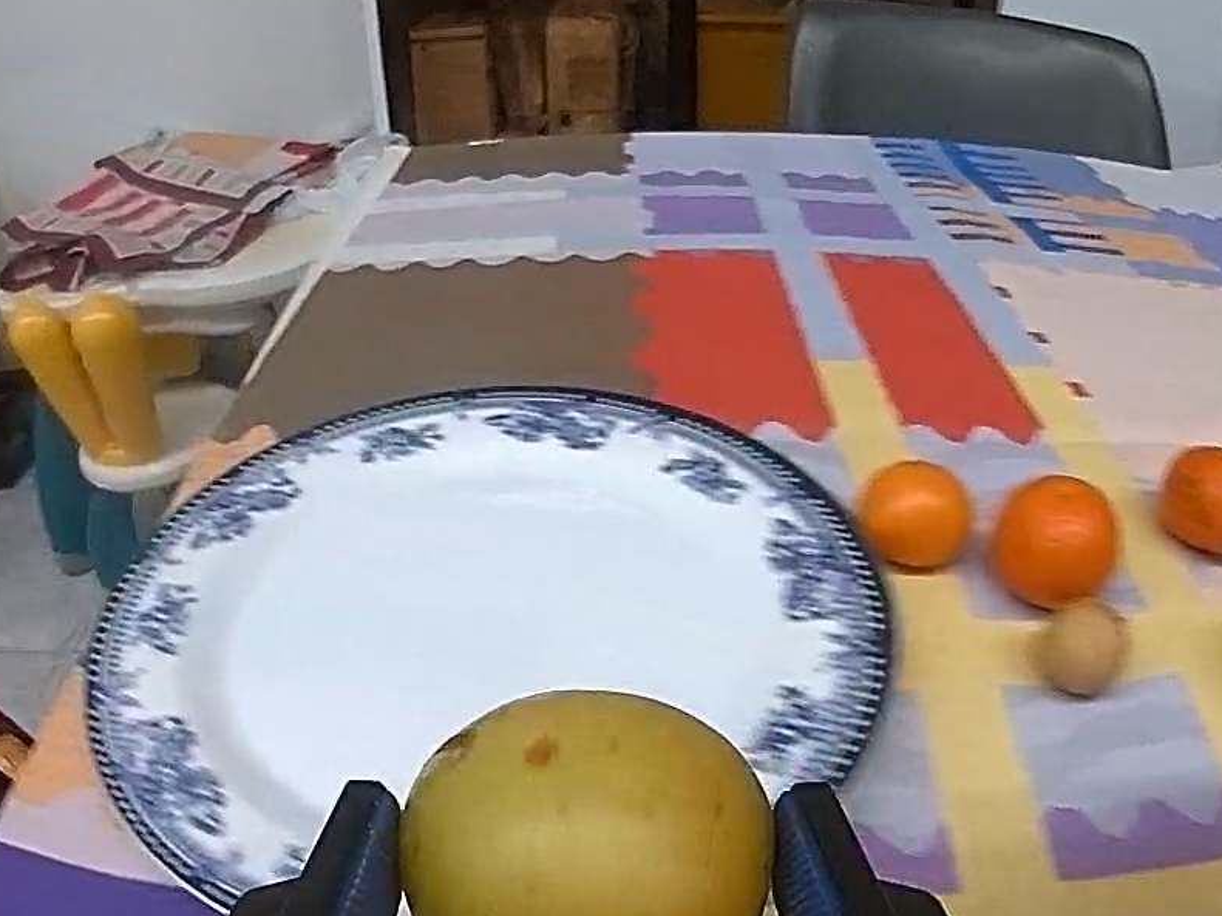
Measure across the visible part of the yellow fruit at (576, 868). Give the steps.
Actual size ≈ 4.5 cm
Edge pixels: (401, 843), (766, 895)
Apparent size = √((766 − 401)² + (895 − 843)²) = 369 px
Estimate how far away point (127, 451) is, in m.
1.199
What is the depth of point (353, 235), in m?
0.514
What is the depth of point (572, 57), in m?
1.250
